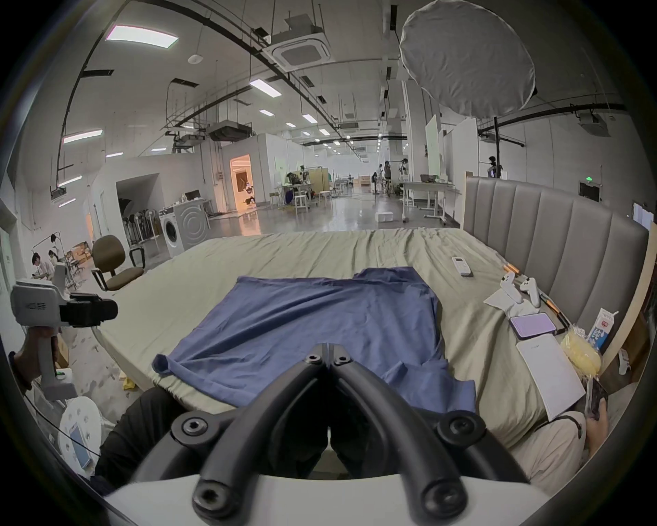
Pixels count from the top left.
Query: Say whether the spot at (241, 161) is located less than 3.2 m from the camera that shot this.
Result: Nope
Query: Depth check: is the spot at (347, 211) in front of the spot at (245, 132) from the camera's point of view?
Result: Yep
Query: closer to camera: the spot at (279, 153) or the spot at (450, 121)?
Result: The spot at (450, 121)
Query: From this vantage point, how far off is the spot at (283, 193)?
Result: 6.38 m
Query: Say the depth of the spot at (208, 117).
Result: 4.85 m
